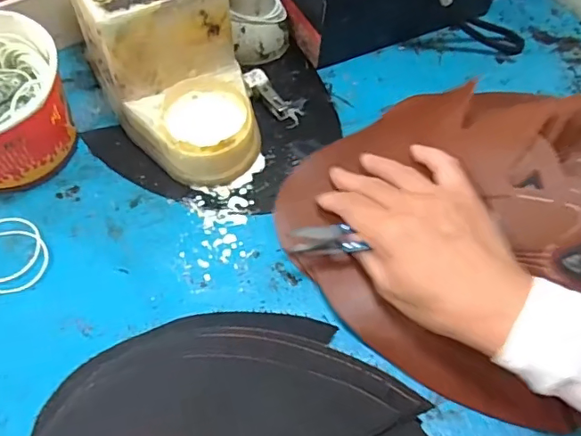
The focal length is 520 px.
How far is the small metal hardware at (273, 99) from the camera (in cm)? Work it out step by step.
Endpoints: (242, 74), (301, 116)
True span ≈ 6.4 cm
Span in pixels = √((301 − 242)² + (116 − 74)²) = 72 px
Depth = focal length × true span / span in pixels = 520 × 6.4 / 72 = 46.2 cm
